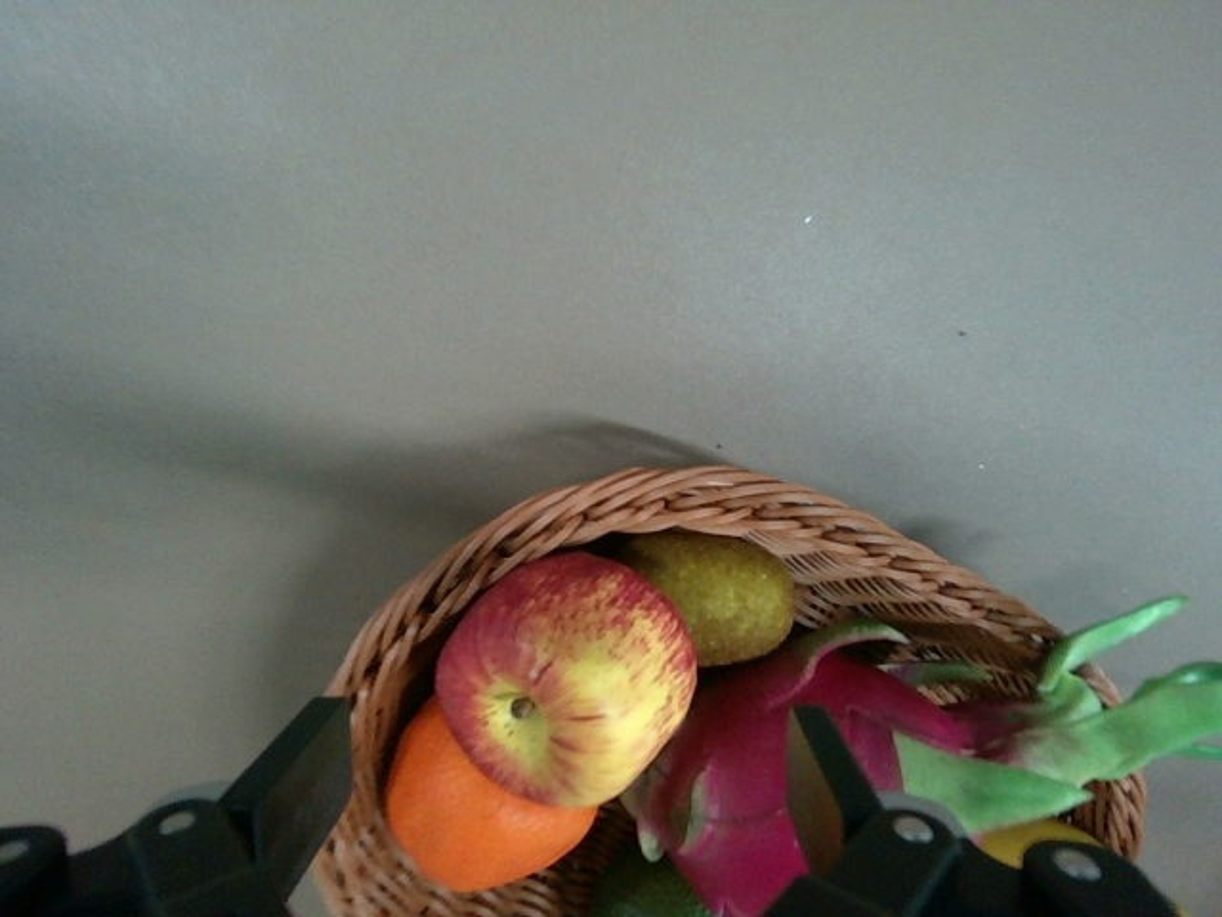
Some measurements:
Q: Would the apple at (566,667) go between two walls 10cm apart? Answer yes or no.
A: Yes
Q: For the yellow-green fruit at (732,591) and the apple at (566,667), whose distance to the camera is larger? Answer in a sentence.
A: The yellow-green fruit is deeper.
